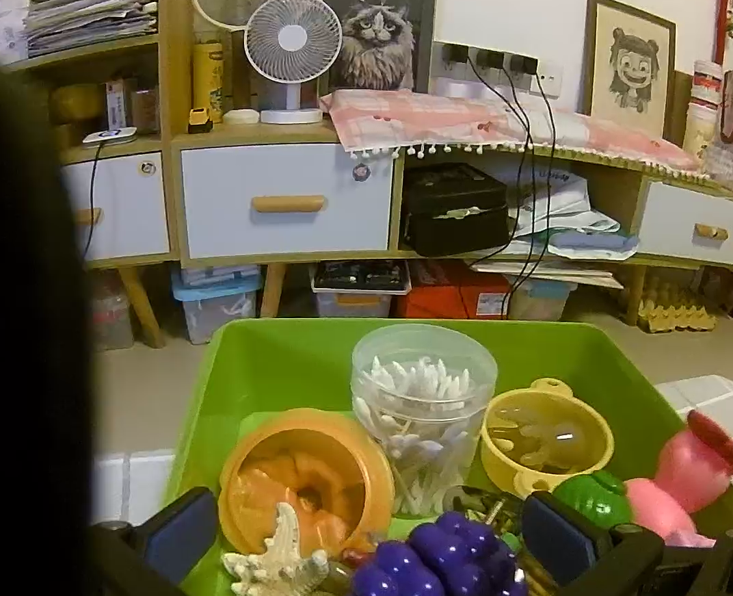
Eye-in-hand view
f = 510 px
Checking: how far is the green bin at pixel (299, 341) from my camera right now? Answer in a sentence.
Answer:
In this image, the depth of the green bin at pixel (299, 341) is roughly 30.6 centimetres.
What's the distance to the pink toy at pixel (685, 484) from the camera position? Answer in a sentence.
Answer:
From where the picture was taken, the pink toy at pixel (685, 484) is about 17.9 centimetres away.
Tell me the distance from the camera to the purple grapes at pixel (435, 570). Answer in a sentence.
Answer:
Measured from the camera, the purple grapes at pixel (435, 570) are 14.6 centimetres away.
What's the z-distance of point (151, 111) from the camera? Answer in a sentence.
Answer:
The scene depth at point (151, 111) is 84.8 centimetres.
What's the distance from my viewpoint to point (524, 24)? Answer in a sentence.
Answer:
The distance from the camera to point (524, 24) is 104.4 centimetres.
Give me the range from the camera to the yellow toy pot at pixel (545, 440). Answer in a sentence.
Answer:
Along the camera's viewing axis, the yellow toy pot at pixel (545, 440) is 26.8 centimetres out.
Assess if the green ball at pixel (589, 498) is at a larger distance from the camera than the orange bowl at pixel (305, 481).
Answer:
no
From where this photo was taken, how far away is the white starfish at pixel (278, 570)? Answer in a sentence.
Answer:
In this image, the depth of the white starfish at pixel (278, 570) is roughly 17.0 centimetres.
